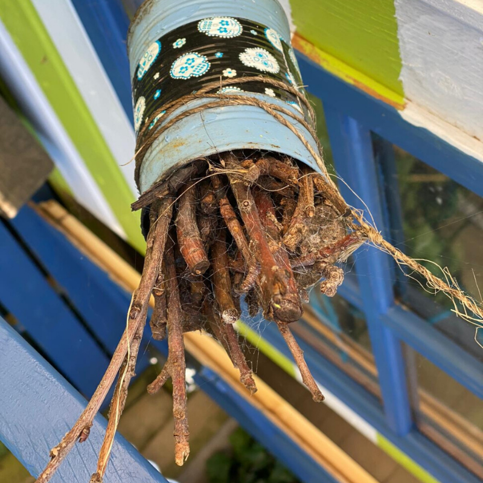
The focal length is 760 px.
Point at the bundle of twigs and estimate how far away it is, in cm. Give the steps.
Position in the image: (240, 257)
Endpoints: (177, 462), (291, 160)
Span in the image = sqrt((291 - 177)^2 + (462 - 160)^2) = 323 px
Actual span ≈ 14.0 cm
Distance from the camera = focal length * actual span / span in the image = 760 * 14.0 / 323 = 32.9 cm
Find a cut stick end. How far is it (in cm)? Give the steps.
Position in the image: (288, 309)
Endpoints: (273, 314), (301, 305)
Span in the image = sqrt((301 - 273)^2 + (314 - 305)^2) = 29 px
Actual span ≈ 1.1 cm
Distance from the camera = focal length * actual span / span in the image = 760 * 1.1 / 29 = 28.8 cm
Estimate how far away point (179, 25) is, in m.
0.343
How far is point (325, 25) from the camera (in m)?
0.411
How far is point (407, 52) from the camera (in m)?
0.386
